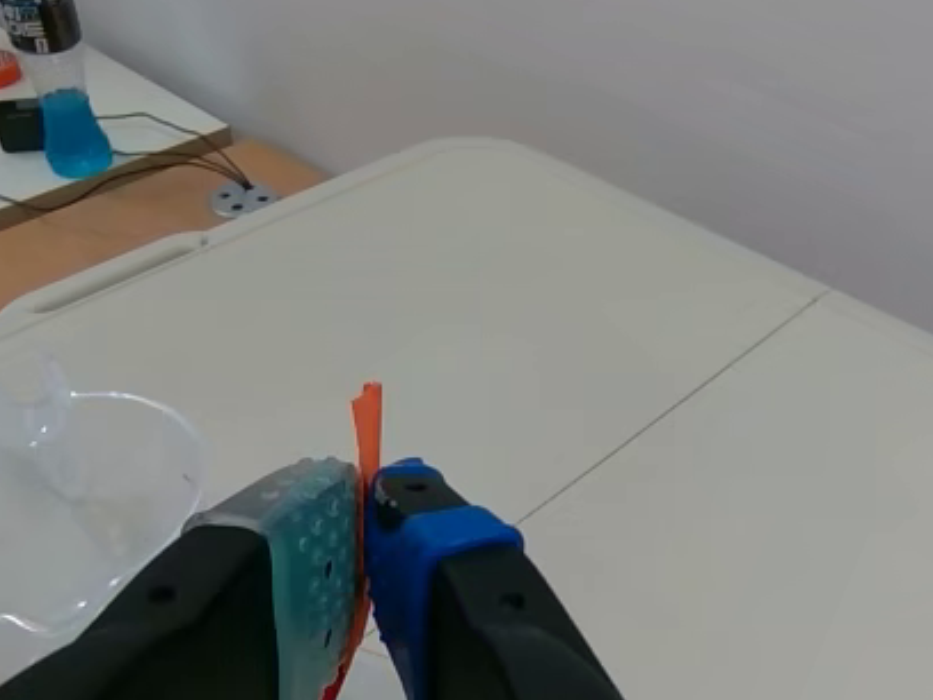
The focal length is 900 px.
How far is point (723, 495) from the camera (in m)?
0.391
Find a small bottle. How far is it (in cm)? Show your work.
Position in the image: (37, 3)
Endpoints: (24, 66), (81, 50)
Size in the image = √((81 − 24)² + (66 − 50)²) = 59 px
Real size ≈ 6.0 cm
Depth = focal length × real size / size in the image = 900 × 6.0 / 59 = 91.5 cm
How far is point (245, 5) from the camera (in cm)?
94.4
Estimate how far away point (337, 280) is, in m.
0.490
